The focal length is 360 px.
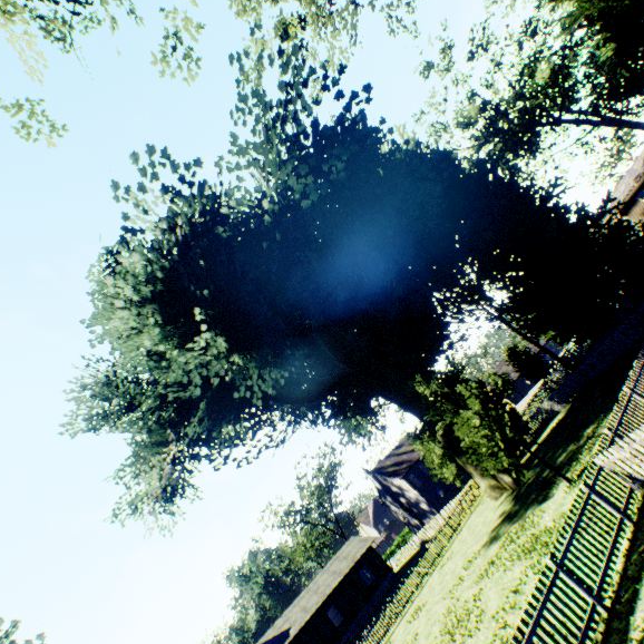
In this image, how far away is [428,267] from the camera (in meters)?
23.9

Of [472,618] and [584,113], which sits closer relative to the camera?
[472,618]

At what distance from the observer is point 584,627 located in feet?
23.2

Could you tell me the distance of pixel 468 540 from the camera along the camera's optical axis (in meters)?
23.0

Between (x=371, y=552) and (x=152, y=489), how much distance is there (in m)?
26.5

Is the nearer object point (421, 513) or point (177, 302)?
point (177, 302)

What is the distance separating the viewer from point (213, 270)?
22871 millimetres

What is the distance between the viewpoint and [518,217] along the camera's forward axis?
2760cm

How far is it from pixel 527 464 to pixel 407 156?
70.7ft

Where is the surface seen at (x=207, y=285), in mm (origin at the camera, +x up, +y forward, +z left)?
(2207, 21830, 6947)

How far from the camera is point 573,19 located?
19145 mm

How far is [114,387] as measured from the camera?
3109cm

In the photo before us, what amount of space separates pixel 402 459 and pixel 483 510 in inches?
1220

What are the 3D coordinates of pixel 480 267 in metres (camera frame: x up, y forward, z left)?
(4.32, 28.21, -12.64)

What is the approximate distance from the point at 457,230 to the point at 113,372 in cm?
3109

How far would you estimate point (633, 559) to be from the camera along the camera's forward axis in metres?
7.77

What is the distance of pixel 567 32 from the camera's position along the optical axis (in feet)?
62.2

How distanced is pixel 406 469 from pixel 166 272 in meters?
46.2

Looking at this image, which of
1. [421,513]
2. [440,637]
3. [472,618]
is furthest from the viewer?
[421,513]

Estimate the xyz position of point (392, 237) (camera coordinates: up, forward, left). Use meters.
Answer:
(5.75, 24.28, -4.81)

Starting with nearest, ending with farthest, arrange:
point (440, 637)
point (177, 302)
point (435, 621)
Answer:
1. point (440, 637)
2. point (435, 621)
3. point (177, 302)

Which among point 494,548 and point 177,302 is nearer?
point 494,548

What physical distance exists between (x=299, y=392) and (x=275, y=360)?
29.5ft
